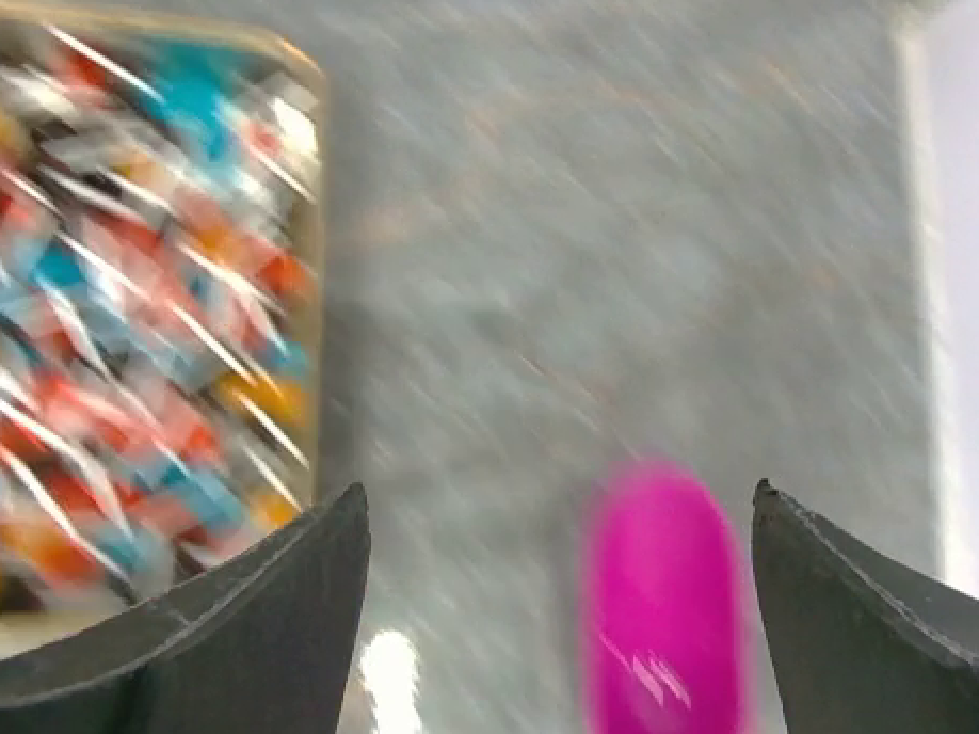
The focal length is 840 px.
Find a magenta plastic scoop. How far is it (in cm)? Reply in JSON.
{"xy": [662, 626], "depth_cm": 30.8}
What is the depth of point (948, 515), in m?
0.388
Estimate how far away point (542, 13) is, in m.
0.359
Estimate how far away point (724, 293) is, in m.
0.368
